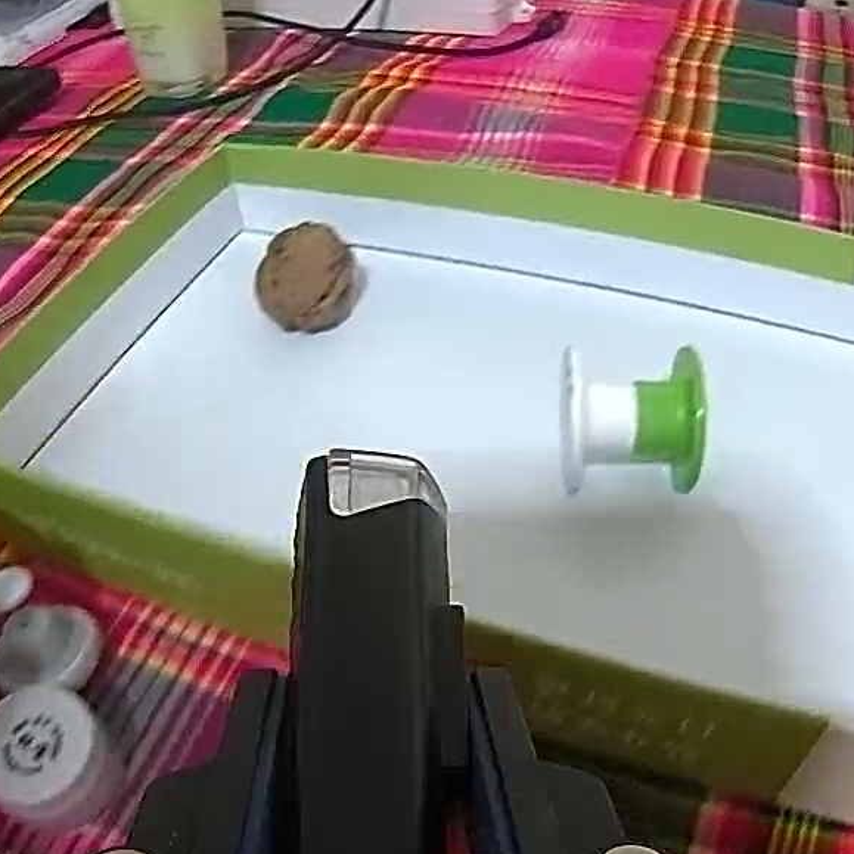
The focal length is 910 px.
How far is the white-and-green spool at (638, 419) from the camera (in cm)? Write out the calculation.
Physical span: about 3.2 cm
Endpoints: (559, 419), (707, 419)
Span in the image = 707 - 559 = 148 px
Depth = focal length * physical span / span in the image = 910 * 3.2 / 148 = 19.7 cm
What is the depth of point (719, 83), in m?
0.361
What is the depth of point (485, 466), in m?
0.218
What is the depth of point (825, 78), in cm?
36.2
